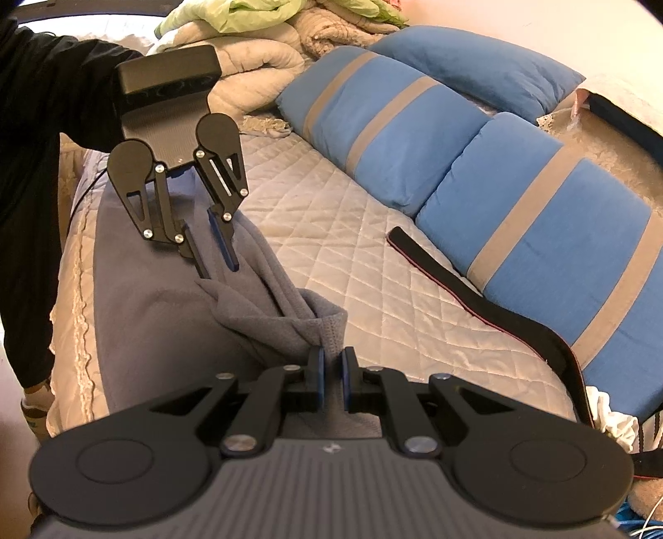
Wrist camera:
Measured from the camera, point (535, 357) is 341 millimetres away.
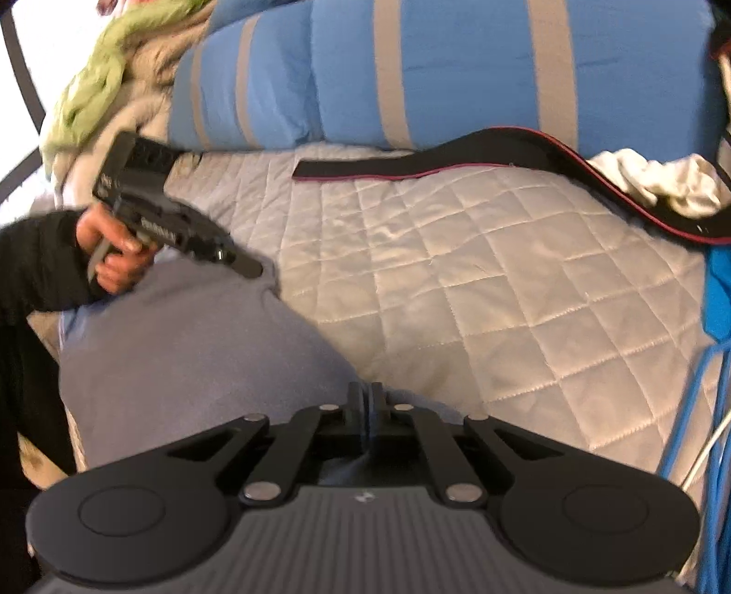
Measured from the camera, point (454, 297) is 221 millimetres away.
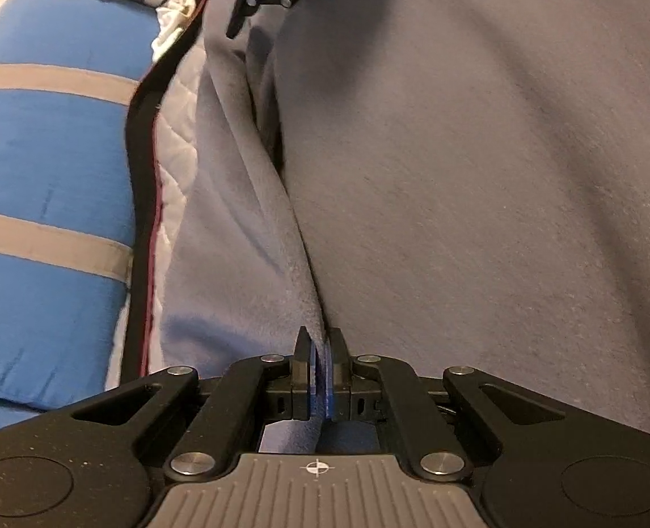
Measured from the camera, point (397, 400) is 84 millimetres away.
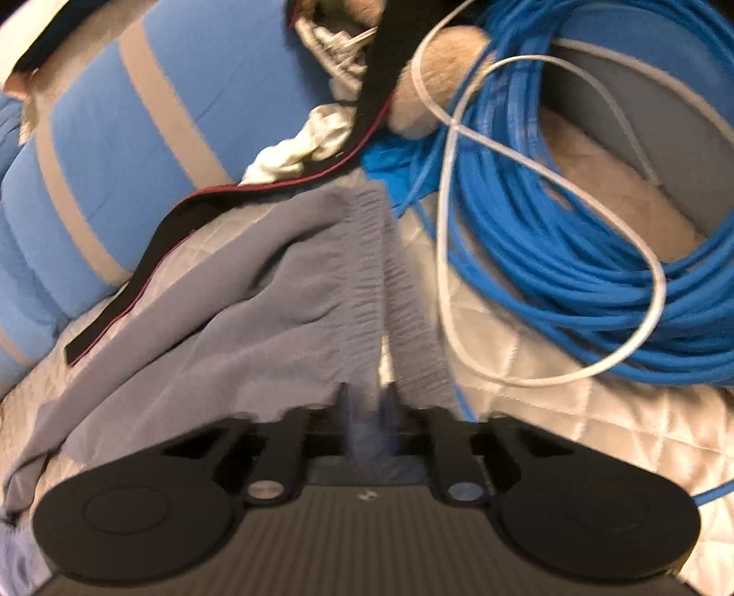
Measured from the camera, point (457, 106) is 212 millimetres away.
